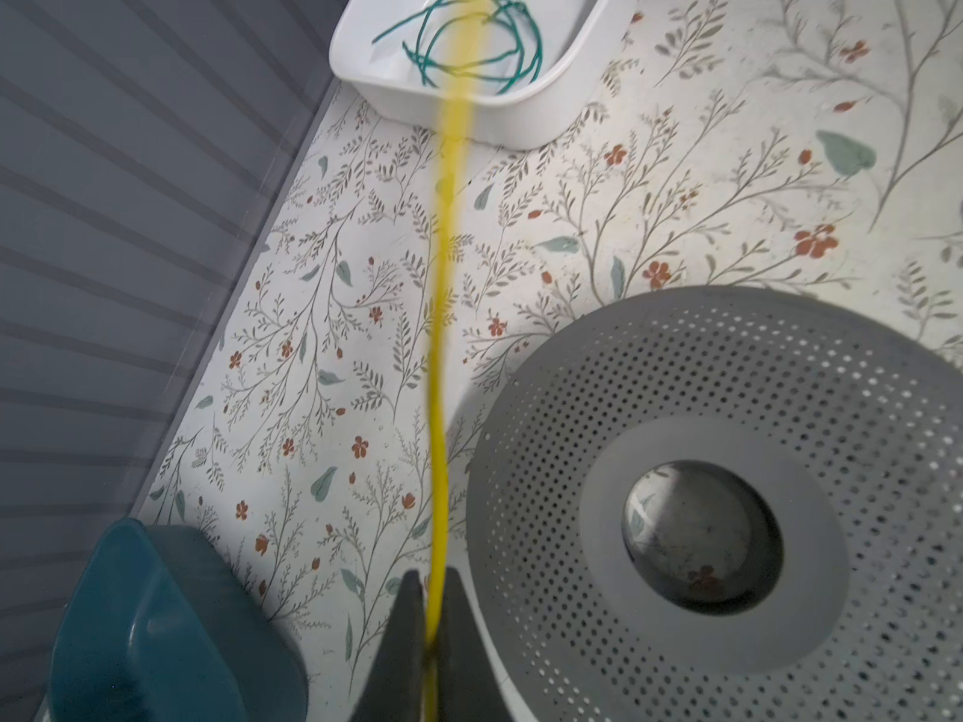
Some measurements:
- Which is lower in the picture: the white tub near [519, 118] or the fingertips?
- the fingertips
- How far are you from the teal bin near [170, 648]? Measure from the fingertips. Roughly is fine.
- about 42 cm
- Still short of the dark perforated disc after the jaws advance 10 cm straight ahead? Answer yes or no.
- no
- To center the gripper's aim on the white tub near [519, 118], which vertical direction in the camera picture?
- up
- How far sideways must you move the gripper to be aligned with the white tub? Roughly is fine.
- right 7 cm
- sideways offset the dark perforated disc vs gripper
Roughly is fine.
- right 14 cm
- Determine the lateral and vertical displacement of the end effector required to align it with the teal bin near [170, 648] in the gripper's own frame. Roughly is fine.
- left 24 cm, down 30 cm
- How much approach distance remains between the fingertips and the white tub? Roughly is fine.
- about 25 cm
